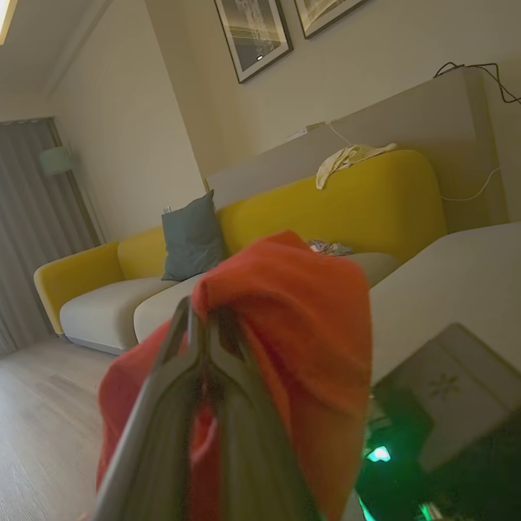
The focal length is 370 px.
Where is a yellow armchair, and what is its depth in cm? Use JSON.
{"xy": [87, 270], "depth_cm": 283.2}
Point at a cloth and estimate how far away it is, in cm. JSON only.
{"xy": [357, 152], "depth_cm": 143.8}
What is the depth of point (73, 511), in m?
1.025
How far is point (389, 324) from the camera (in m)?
0.680
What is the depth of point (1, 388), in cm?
230.9
